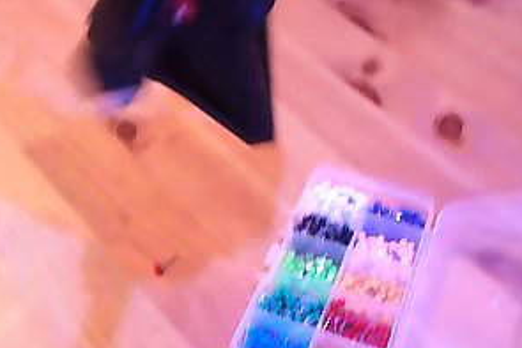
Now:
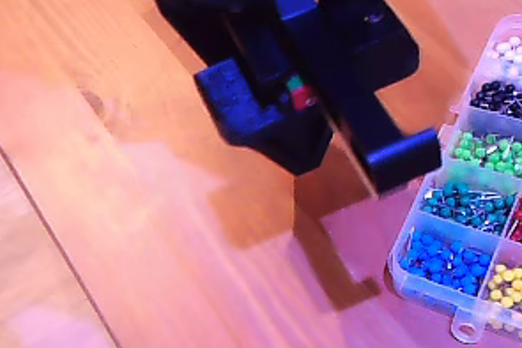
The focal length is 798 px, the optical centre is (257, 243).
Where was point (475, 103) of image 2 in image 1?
[297, 229]
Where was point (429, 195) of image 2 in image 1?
[261, 298]
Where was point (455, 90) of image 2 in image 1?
[282, 220]
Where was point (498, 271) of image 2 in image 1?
out of view
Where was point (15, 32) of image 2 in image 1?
out of view
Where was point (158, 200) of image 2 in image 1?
[32, 301]
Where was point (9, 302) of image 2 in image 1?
out of view
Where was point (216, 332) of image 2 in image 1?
out of view
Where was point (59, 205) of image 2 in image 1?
out of view
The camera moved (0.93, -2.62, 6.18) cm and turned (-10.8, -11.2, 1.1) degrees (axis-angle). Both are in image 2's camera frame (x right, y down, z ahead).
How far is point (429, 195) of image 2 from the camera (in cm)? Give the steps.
Match in image 1: (261, 298)
Lens distortion: small
Without the rotation = (261, 298) rotated by (10.8, 11.2, -1.1) degrees = (420, 145)
Shift in y = 145 − 195 = -50 px
Pixels from centre = 145 − 243 = -98 px
Depth = (focal length × move down − pixels from centre × move ahead) / shift = (798 × (-2.62) − (-98) × 6.18) / (-50) = (-2090.76 − (-605.64)) / (-50) = -1485.12 / (-50) = 29.7 cm
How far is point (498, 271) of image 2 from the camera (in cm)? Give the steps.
Match in image 1: out of view, so can't triangulate
Estimated depth ≈ 27.3 cm
